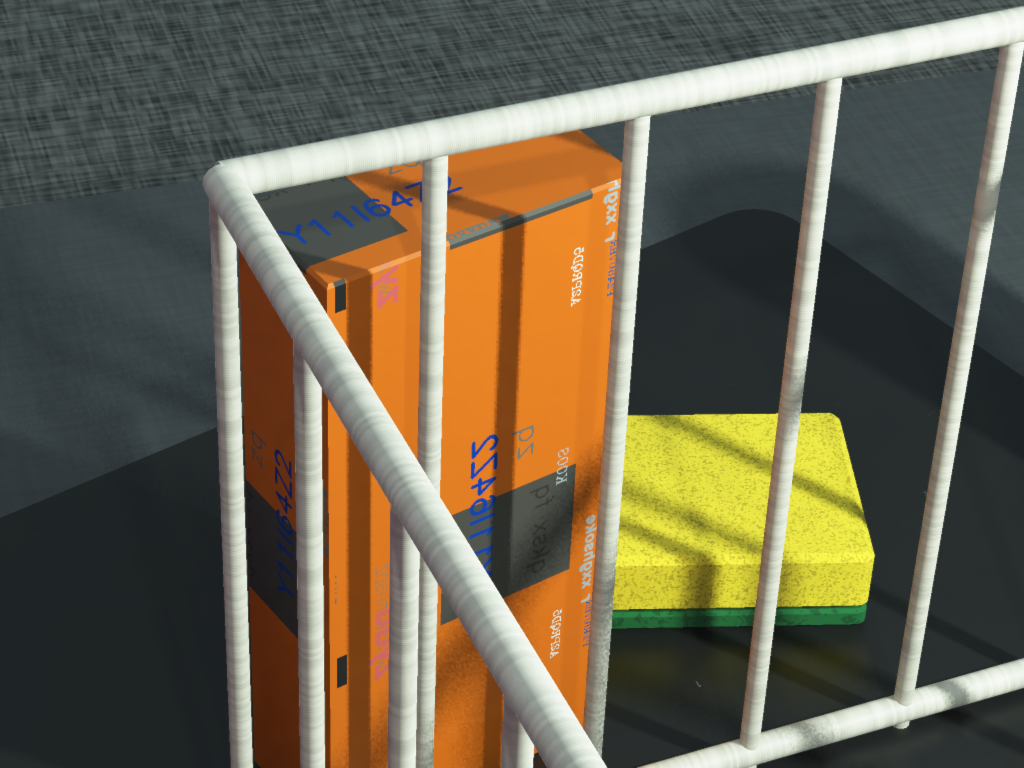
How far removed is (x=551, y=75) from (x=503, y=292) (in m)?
1.797

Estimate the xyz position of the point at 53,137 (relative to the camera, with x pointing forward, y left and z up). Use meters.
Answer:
(2.288, 0.382, 0.205)

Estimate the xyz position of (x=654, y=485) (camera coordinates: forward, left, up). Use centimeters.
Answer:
(76.6, -4.0, -2.8)

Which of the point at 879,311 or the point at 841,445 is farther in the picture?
the point at 879,311

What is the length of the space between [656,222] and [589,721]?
0.276m

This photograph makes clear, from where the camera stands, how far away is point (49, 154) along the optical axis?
2267mm

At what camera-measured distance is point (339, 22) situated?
2.455 m

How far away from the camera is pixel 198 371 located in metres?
0.843

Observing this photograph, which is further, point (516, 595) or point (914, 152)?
point (914, 152)

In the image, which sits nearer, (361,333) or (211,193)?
(211,193)

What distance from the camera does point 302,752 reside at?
571 mm

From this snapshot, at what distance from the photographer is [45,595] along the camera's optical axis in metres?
0.759

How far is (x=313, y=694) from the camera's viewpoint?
56.0cm

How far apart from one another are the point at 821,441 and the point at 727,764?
4.61 inches

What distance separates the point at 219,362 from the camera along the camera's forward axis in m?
0.567

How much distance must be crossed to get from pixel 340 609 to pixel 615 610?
0.436 ft

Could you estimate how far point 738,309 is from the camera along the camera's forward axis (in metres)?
0.878
